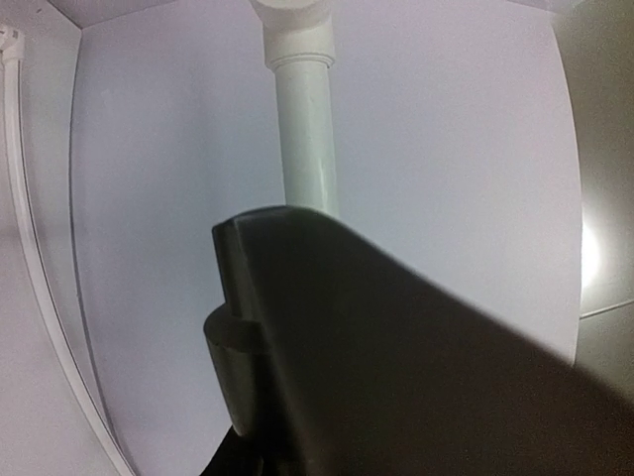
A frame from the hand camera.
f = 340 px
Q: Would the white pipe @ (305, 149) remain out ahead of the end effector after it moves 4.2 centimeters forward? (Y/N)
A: Y
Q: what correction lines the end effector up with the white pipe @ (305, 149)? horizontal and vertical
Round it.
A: Needs 0 centimeters left and 6 centimeters up to point at the white pipe @ (305, 149).
